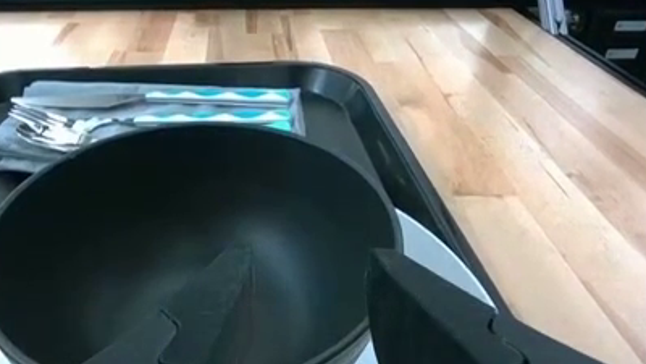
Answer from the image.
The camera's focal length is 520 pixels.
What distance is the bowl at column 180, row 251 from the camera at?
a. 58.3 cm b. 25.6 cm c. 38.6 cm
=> b
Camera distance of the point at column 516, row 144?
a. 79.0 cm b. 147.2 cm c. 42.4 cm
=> c
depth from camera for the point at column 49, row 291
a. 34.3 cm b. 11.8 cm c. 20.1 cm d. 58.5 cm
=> c
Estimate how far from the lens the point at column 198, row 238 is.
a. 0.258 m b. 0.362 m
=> a
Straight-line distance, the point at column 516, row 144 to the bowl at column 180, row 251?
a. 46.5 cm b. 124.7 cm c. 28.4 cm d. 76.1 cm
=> c
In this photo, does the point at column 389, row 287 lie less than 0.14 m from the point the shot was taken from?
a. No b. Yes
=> b
